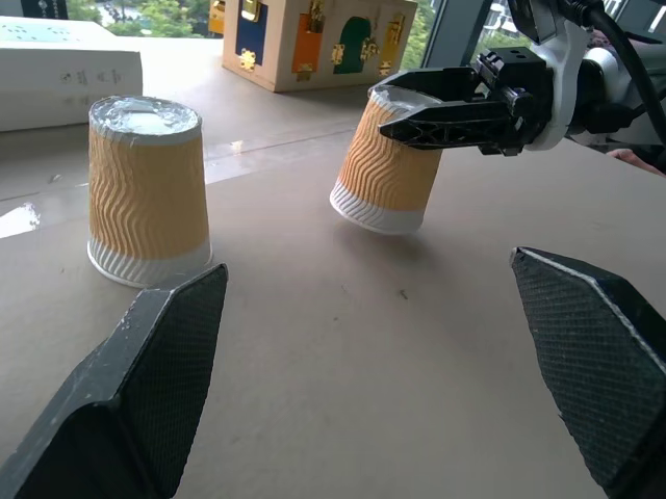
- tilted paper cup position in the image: [387, 167]
